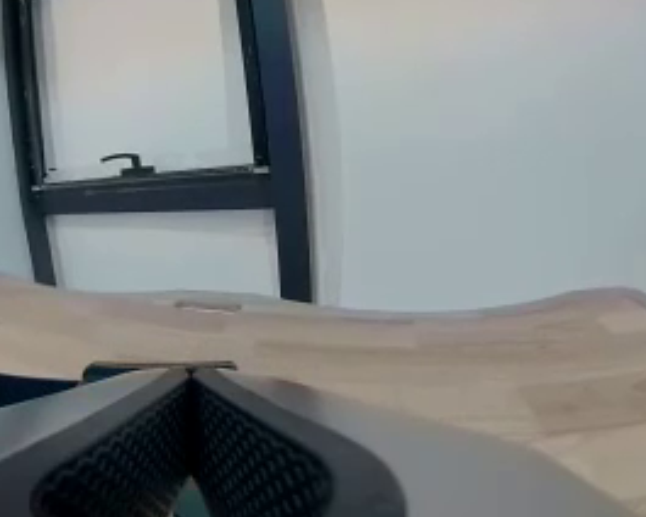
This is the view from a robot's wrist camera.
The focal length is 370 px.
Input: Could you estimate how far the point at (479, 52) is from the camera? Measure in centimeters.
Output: Roughly 73.1 centimeters.
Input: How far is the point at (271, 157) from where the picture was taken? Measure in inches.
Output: Roughly 30.3 inches from the viewpoint.
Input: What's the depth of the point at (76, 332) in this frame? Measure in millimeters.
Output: It's about 464 millimeters away.
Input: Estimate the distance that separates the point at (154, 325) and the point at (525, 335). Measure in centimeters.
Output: approx 48.6 centimeters
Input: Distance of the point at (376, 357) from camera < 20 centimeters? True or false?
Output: false
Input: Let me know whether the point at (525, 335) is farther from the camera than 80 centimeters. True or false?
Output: false
